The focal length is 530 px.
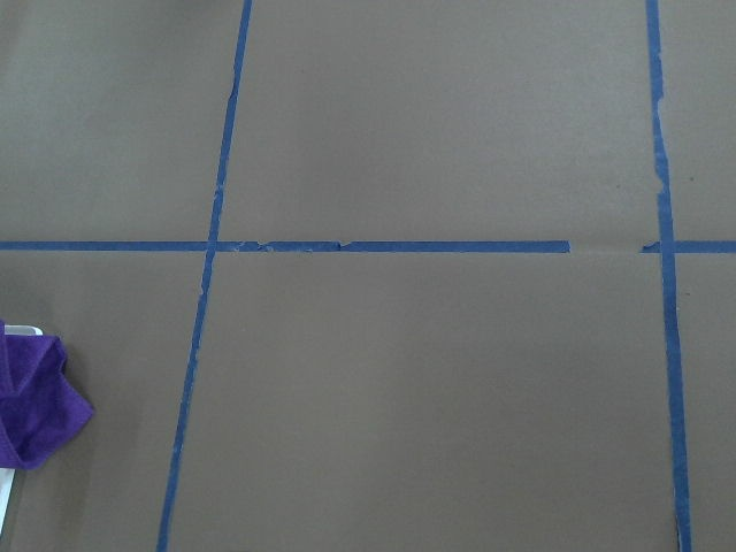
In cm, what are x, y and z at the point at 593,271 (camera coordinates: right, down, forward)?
(18.0, -0.2, 42.6)

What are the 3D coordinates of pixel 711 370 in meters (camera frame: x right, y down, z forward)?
(0.250, 0.071, 0.388)

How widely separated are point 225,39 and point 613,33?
15.35 inches

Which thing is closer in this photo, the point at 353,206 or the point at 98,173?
the point at 353,206

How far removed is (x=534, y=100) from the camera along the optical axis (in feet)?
1.563

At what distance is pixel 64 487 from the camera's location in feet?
1.578

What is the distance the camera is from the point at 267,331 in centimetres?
47.7

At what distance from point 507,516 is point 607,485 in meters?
0.075

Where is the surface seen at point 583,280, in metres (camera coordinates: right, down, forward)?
(0.172, 0.005, 0.426)

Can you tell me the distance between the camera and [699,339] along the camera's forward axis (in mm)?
395

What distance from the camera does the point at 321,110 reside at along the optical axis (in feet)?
1.723

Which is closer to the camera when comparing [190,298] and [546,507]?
[546,507]

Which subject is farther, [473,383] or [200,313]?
[200,313]

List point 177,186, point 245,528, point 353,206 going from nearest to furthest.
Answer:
1. point 245,528
2. point 353,206
3. point 177,186

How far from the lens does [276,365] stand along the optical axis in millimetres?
466

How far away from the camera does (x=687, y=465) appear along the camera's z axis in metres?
0.376

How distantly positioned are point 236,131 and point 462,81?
23.0cm

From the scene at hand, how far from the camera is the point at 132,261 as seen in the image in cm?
52.8

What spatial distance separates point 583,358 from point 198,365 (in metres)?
0.329

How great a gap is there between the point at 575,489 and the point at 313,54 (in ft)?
1.520

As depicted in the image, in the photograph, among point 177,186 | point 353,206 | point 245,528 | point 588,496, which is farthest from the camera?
point 177,186

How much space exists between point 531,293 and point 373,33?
30.6cm

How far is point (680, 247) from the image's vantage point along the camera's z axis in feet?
1.363
